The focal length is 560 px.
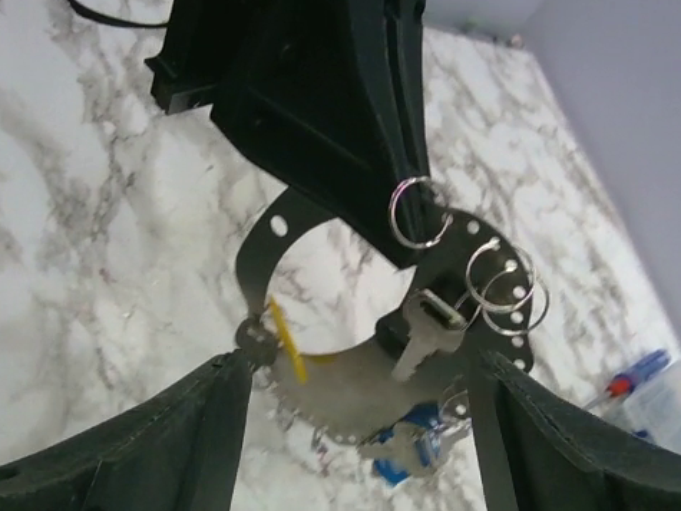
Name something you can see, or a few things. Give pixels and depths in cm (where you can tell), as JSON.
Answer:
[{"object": "blue key", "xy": [412, 455], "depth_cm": 24.8}, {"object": "grey hoop", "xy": [331, 406]}, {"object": "yellow key", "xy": [286, 340], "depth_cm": 26.9}, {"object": "silver key", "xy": [425, 335], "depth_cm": 20.2}]

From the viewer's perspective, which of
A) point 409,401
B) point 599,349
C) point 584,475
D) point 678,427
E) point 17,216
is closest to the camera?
point 584,475

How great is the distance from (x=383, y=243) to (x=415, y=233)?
0.044ft

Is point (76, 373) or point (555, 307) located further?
point (555, 307)

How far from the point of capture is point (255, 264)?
26.5 cm

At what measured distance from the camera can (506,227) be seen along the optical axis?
0.628 m

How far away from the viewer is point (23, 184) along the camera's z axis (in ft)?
1.386

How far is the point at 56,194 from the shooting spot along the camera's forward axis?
0.429 meters

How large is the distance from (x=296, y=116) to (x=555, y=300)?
0.491 meters

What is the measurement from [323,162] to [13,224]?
0.990 ft

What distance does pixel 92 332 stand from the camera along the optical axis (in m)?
0.388

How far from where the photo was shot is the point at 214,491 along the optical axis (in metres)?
0.117

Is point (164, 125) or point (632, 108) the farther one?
point (632, 108)

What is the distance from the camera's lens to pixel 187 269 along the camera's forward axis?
44.1cm

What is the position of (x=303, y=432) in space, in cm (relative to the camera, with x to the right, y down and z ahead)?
(-2.7, 13.1, 41.0)

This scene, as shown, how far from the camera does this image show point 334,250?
0.509 metres

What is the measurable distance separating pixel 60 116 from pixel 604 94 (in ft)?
2.210

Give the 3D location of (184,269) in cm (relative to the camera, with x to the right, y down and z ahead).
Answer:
(-11.9, 1.1, 44.0)
